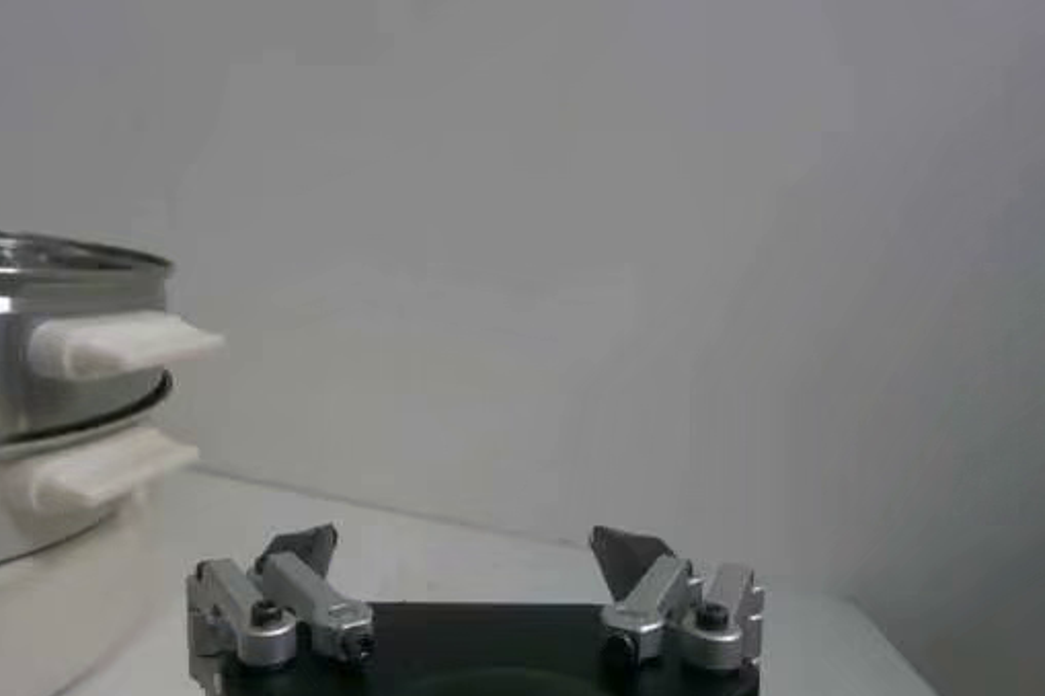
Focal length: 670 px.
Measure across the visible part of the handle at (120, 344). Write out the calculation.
Actual span ≈ 9.2 cm
Edge pixels: (27, 353), (219, 336)
Span in pixels = √((219 - 27)² + (353 - 336)²) = 193 px
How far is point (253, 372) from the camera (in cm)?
64.2
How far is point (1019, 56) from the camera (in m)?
0.48
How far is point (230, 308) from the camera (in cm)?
63.6
